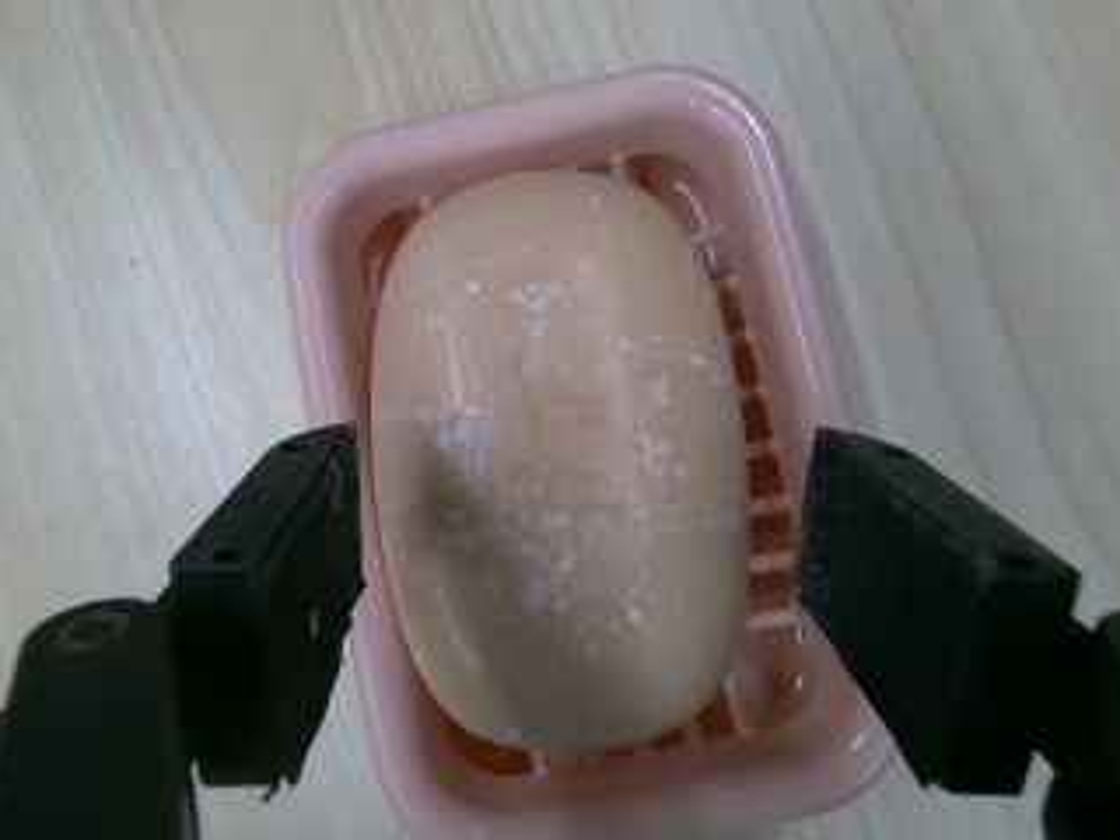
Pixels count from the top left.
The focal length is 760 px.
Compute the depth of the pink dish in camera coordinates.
Roughly 12.1 cm
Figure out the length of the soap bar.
Roughly 9.0 cm
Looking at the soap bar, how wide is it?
Roughly 5.6 cm
